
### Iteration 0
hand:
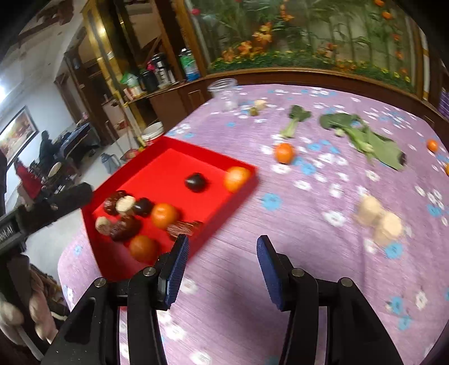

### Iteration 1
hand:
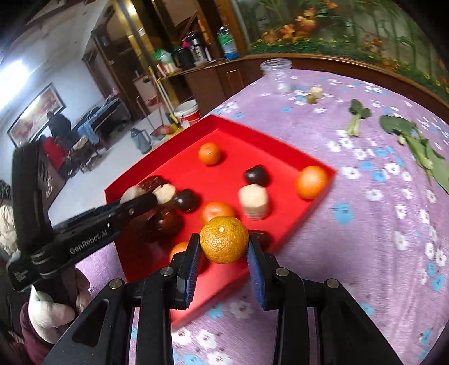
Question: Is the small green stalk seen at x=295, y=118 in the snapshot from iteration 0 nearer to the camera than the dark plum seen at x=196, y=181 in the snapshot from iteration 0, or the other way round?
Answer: the dark plum

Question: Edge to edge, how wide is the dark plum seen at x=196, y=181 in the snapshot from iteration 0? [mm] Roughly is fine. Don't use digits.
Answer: thirty millimetres

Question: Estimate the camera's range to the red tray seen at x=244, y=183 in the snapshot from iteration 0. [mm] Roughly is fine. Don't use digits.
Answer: two hundred two millimetres

